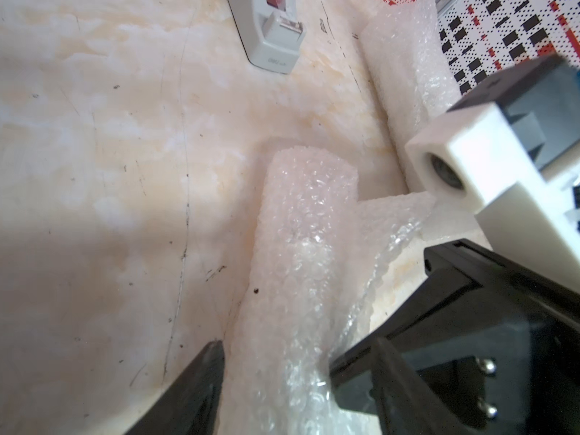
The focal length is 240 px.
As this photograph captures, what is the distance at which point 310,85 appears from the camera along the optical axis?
28.0cm

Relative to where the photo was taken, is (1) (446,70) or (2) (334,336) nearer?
(2) (334,336)

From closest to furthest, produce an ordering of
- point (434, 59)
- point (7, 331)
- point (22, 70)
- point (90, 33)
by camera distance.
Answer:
point (7, 331) < point (22, 70) < point (90, 33) < point (434, 59)

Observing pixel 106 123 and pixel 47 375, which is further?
pixel 106 123

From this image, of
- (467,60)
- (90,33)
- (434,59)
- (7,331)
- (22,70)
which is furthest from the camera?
(467,60)

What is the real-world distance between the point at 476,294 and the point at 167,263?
163 mm

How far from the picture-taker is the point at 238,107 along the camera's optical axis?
0.215 meters

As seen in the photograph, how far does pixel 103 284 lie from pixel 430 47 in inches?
15.74

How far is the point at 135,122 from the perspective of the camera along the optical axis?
16.5 cm

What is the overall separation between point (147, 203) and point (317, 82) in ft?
0.754

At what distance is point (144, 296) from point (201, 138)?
4.33 inches

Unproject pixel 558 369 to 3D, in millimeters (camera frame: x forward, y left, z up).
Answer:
(90, -102, -54)

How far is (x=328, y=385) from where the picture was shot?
12.1cm

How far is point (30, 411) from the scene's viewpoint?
0.109 meters

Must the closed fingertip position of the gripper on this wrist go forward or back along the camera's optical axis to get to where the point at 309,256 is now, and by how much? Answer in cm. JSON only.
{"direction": "forward", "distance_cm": 5.1}

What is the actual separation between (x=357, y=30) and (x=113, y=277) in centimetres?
45.7

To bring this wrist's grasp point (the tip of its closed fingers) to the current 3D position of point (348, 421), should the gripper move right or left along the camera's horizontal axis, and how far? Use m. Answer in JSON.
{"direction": "right", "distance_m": 0.026}

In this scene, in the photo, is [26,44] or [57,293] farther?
[26,44]

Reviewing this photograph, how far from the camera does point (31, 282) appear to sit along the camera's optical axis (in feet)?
0.392

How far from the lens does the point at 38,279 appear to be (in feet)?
0.397

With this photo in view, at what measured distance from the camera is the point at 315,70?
0.971 ft

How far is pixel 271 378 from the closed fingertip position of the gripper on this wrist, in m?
0.036

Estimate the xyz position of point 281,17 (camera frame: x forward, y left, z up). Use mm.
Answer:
(222, 7, 172)

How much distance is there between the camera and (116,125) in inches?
6.24

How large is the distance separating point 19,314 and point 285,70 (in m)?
0.262

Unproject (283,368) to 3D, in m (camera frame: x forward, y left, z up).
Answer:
(0.121, 0.003, -0.069)

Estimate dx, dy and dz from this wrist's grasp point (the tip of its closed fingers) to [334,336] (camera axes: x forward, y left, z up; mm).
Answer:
(37, -22, -11)
